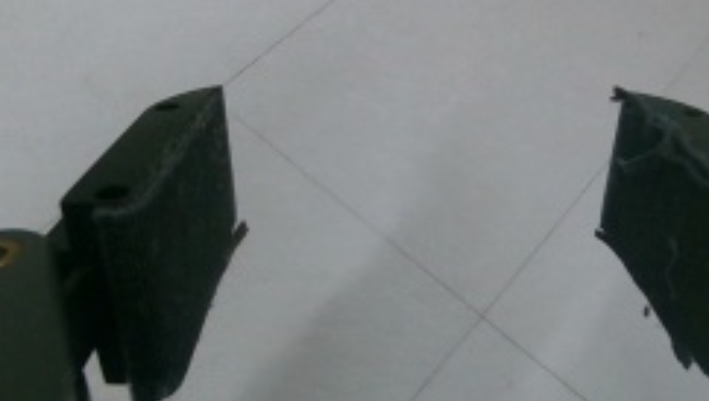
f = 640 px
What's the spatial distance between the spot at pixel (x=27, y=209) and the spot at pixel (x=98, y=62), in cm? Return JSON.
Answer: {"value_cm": 4.7}
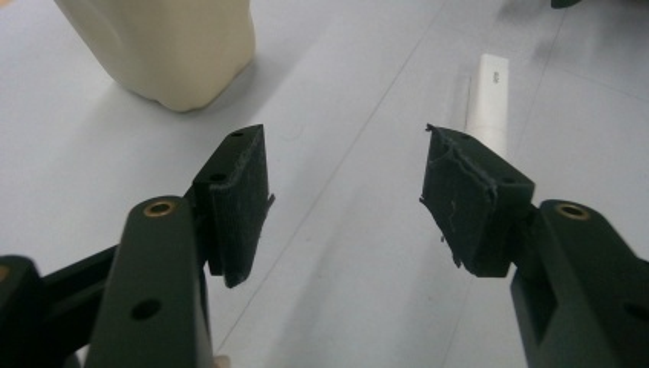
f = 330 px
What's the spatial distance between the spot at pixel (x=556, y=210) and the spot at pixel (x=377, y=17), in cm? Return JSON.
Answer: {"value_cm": 23.8}
